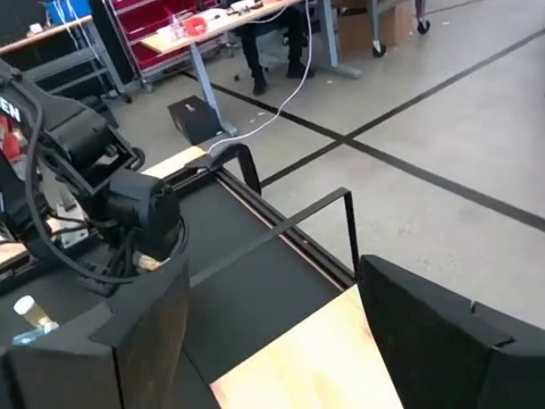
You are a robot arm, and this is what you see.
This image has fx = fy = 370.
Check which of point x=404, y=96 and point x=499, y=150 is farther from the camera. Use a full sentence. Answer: Of point x=404, y=96 and point x=499, y=150, the one sitting further away is point x=404, y=96.
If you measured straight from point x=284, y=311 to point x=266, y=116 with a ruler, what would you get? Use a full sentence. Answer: Between point x=284, y=311 and point x=266, y=116, the distance is 8.6 feet.
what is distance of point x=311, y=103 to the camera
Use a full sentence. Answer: The image puts point x=311, y=103 at a depth of 9.7 feet.
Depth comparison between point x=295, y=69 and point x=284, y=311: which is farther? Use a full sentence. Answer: When point x=295, y=69 and point x=284, y=311 are compared by camera distance, the farther is point x=295, y=69.
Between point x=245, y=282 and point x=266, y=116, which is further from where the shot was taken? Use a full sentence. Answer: Between point x=266, y=116 and point x=245, y=282, the one lying at greater depth is point x=266, y=116.
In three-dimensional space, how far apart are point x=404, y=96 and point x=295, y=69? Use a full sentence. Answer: In the real scene, point x=404, y=96 and point x=295, y=69 are separated by 3.7 feet, point to point.
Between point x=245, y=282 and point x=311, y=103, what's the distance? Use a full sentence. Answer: Taking depth into account, point x=245, y=282 and point x=311, y=103 are 8.6 feet apart.
